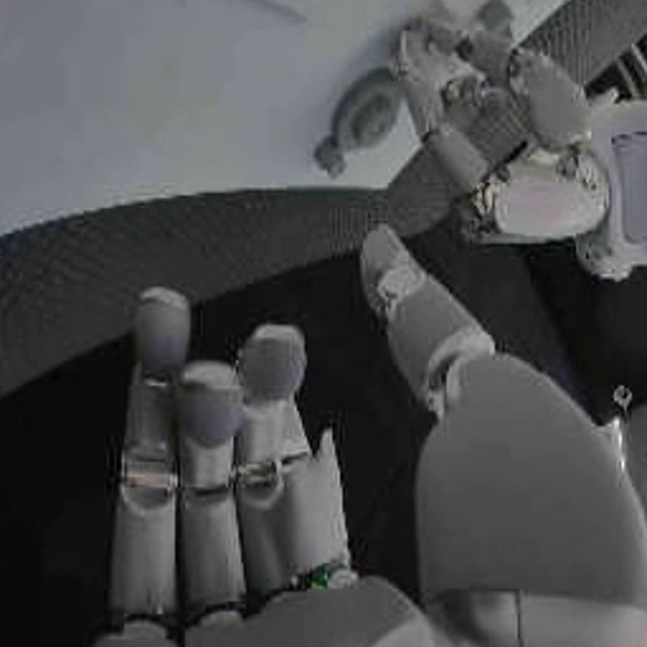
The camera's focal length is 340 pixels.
<question>Is the separation between the spot at <369, 120> and the camera under 20 inches?</question>
<answer>yes</answer>
<question>How far is the spot at <242, 21> from where the picture was taken in inches? Reply in plain English.</question>
<answer>The z-distance from the camera to the spot at <242, 21> is 5.2 inches.</answer>
<question>Looking at this photo, what's the depth of the spot at <130, 176> in inches? Reply in plain English.</question>
<answer>From where the picture was taken, the spot at <130, 176> is about 6.4 inches away.</answer>
<question>I want to know how far the spot at <254, 19> is from the camera. (in inches) Reply in plain English.</question>
<answer>The spot at <254, 19> has a depth from the camera of 5.3 inches.</answer>
